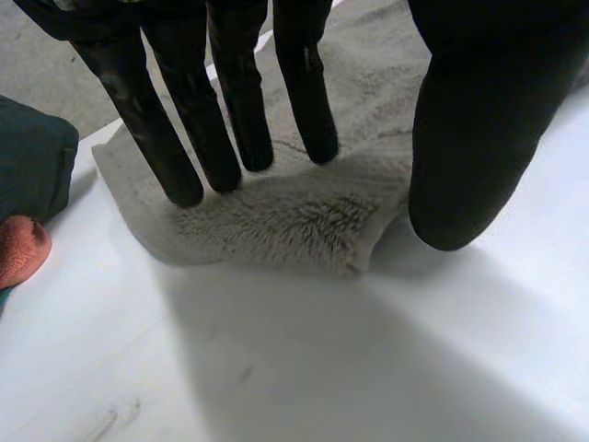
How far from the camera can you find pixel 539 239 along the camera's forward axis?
113 mm

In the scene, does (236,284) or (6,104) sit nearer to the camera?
(236,284)

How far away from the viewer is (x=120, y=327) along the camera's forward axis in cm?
15.3

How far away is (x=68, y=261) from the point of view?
22.6cm

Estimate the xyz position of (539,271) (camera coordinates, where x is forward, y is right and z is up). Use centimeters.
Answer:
(10.6, 7.2, -1.4)

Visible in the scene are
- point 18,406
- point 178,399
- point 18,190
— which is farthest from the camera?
point 18,190

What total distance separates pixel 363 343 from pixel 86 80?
61.9cm

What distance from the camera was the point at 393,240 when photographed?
13.4 centimetres

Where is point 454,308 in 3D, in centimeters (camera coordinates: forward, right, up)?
(10.5, 4.6, -2.4)

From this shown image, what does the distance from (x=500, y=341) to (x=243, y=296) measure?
8.7cm

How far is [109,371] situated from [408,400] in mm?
109

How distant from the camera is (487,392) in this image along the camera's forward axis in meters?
0.084

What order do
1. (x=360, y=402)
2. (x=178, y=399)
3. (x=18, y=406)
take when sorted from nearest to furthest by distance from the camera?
1. (x=360, y=402)
2. (x=178, y=399)
3. (x=18, y=406)

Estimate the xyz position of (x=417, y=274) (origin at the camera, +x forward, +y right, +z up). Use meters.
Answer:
(0.118, 0.040, -0.017)

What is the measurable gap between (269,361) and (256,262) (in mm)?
47

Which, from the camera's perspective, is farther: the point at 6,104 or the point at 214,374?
the point at 6,104

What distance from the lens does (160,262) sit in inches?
7.13

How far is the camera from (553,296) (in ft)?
0.324

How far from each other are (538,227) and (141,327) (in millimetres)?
152

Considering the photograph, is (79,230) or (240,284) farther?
(79,230)

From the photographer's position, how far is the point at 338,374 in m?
0.101

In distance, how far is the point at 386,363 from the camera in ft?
0.322

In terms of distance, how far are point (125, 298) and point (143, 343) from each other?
3.7 cm
